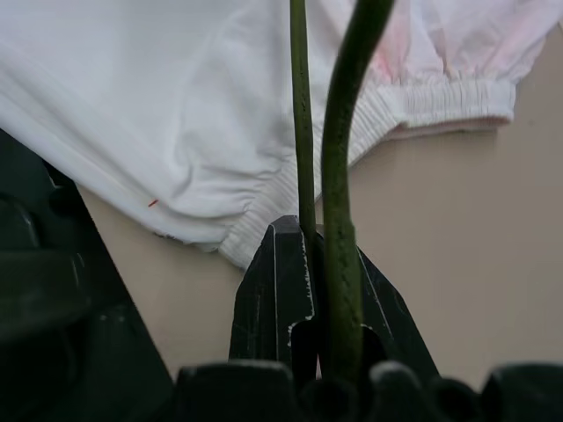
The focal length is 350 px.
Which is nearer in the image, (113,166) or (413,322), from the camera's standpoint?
(413,322)

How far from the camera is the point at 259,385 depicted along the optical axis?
48mm

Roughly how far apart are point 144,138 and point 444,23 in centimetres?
21.6

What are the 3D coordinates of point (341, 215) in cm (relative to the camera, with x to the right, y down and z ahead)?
(1.2, 0.1, 6.7)

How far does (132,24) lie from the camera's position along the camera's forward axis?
0.198 m

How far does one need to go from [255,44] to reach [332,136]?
0.168m

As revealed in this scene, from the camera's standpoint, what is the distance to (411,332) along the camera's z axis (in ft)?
0.200

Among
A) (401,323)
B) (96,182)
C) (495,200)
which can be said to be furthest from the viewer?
(495,200)

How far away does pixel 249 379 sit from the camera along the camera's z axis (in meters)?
0.048

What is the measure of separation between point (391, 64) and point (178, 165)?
5.72 inches

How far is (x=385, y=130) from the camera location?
0.203 metres

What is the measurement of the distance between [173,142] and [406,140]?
0.489 ft

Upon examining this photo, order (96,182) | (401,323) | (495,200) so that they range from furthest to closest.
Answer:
1. (495,200)
2. (96,182)
3. (401,323)

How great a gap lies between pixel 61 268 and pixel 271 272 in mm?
387

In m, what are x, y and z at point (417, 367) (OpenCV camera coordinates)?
(0.023, 0.026, 0.056)

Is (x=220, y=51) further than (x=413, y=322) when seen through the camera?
Yes

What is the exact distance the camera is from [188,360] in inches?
6.98

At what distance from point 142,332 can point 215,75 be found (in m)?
0.145

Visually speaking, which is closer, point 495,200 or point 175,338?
point 175,338

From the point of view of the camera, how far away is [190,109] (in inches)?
7.53

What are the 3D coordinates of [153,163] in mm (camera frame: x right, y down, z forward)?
(-62, -23, 175)

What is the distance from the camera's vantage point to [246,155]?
18.9cm

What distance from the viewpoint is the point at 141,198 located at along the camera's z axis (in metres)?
0.173
